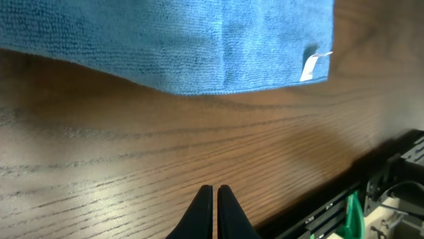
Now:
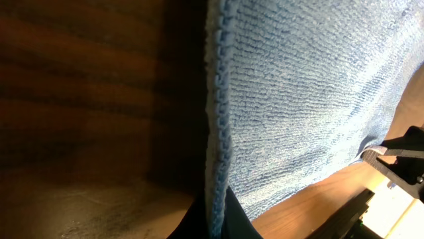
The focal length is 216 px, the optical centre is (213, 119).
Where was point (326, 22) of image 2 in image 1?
out of view
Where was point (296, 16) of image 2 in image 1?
out of view
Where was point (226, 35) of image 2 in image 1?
out of view
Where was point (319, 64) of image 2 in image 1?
out of view
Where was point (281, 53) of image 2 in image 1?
out of view
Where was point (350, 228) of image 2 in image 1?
[390, 166]
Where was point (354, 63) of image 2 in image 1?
out of view
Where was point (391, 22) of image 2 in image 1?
out of view
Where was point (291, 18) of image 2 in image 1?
out of view
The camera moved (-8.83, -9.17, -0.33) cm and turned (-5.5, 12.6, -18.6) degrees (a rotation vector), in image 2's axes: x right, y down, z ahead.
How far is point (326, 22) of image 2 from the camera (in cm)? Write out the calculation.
Same point in image 1: out of view, so can't triangulate
Depth ≈ 9.7 cm
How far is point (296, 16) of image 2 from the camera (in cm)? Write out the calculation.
Same point in image 1: out of view, so can't triangulate
Depth ≈ 8.2 cm
